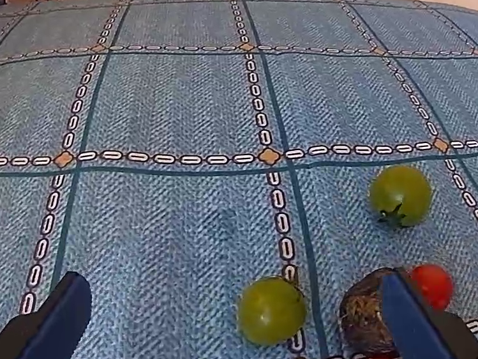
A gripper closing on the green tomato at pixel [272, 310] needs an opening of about 29 mm.
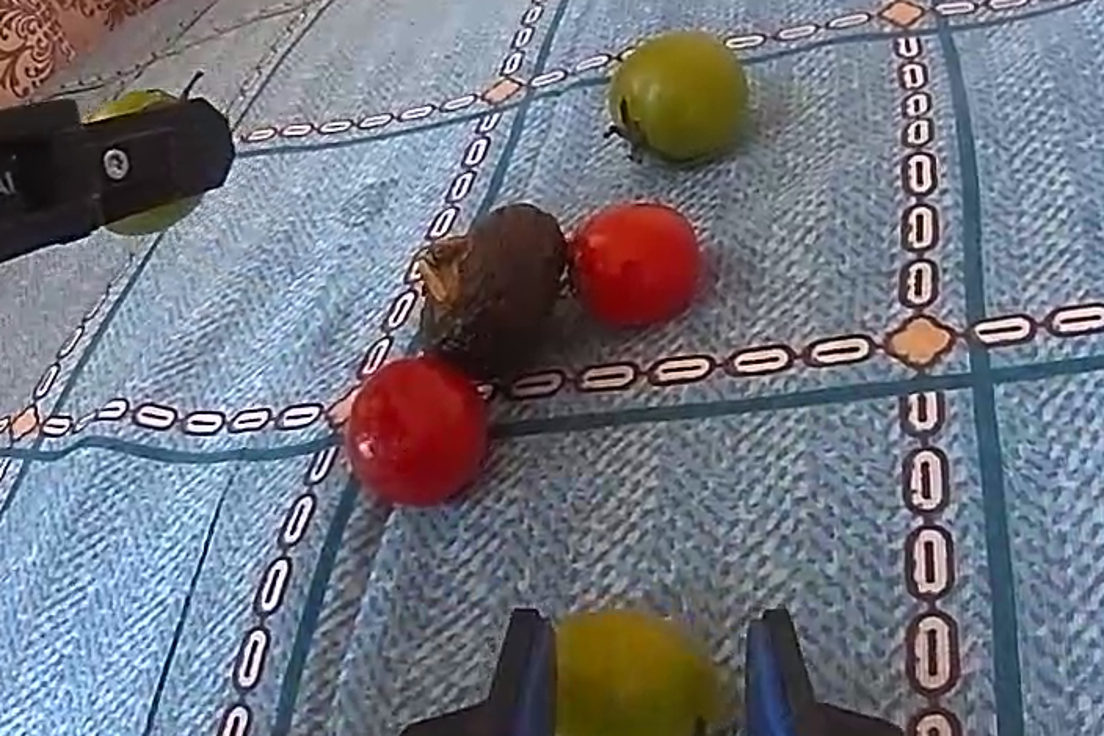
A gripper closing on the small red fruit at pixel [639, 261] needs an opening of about 27 mm.
